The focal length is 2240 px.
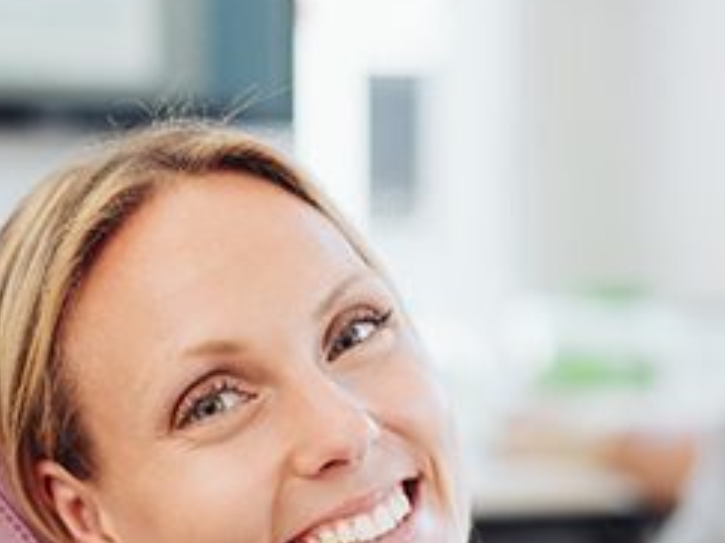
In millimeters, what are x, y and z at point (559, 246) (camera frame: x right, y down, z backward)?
(284, -36, -3244)

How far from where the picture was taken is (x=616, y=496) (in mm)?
2667

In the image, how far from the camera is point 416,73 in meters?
3.19

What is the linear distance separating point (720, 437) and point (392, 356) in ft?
3.42

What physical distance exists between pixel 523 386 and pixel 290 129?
0.56 metres

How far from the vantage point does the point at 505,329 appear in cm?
319

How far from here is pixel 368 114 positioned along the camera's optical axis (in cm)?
315

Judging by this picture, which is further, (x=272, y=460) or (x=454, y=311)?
(x=454, y=311)

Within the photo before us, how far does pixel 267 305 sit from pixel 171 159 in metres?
0.09

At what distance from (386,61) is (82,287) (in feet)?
7.12

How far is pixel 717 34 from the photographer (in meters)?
3.20

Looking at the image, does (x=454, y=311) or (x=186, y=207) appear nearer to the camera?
(x=186, y=207)

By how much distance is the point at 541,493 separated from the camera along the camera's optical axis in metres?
2.62

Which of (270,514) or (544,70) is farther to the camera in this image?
(544,70)

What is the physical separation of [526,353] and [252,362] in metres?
2.18

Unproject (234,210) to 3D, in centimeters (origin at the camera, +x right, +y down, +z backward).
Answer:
(-6, -3, -103)

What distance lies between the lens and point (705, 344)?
125 inches

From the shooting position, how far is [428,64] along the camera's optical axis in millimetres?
3195

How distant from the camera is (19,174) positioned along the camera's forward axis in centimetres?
282

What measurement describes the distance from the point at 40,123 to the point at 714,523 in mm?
1196

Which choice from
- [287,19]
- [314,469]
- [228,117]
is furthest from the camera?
[287,19]

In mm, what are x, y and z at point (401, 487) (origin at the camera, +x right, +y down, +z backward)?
(18, 98, -1012)

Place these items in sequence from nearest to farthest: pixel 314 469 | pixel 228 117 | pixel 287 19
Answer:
pixel 314 469, pixel 228 117, pixel 287 19
